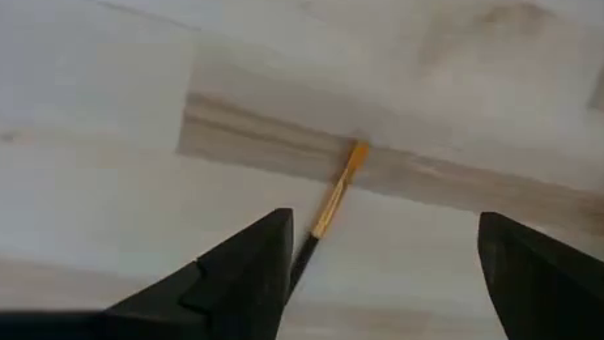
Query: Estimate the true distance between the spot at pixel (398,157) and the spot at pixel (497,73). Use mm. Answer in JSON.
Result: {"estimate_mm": 53}
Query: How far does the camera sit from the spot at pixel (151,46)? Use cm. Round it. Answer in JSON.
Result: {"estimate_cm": 15}
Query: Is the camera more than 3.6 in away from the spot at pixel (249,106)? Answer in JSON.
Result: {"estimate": true}
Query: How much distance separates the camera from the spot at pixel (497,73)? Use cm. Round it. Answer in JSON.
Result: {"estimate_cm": 16}
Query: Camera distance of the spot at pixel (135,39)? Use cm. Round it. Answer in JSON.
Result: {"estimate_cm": 14}
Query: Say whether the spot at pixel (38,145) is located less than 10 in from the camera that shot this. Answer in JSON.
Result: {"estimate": true}
